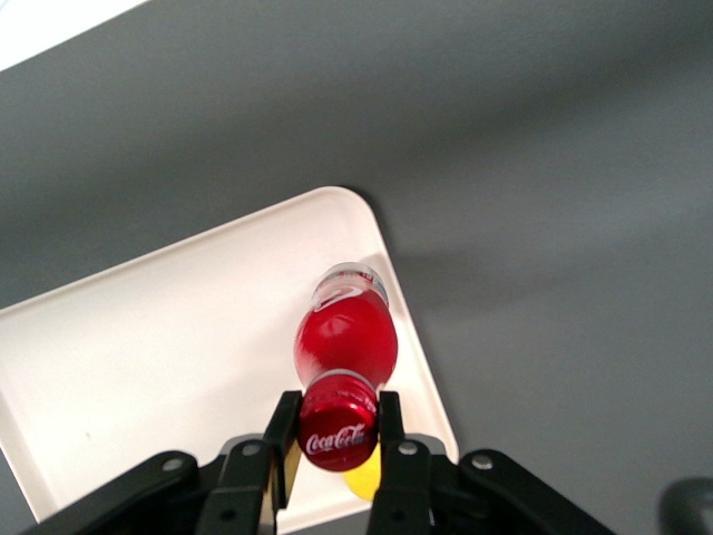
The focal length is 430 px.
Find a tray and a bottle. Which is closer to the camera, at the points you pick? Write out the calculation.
Tray: at (145, 346), depth ~ 35.1 cm
Bottle: at (344, 340), depth ~ 17.4 cm
Compare the depths: 17.4 < 35.1
Answer: bottle
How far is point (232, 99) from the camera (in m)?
0.33
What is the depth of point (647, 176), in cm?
31.6
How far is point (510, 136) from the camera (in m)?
0.32
